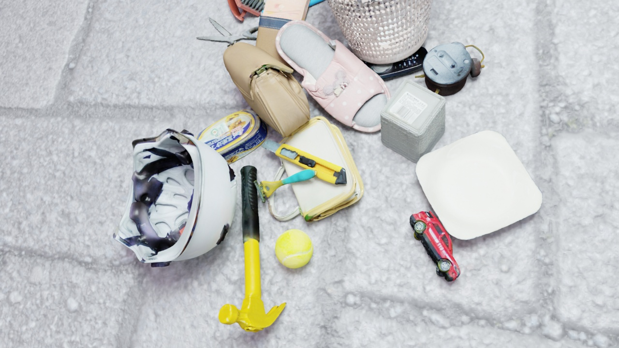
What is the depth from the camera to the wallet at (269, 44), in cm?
89.4
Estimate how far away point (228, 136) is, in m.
0.838
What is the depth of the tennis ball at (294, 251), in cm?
75.4
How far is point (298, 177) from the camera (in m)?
0.758
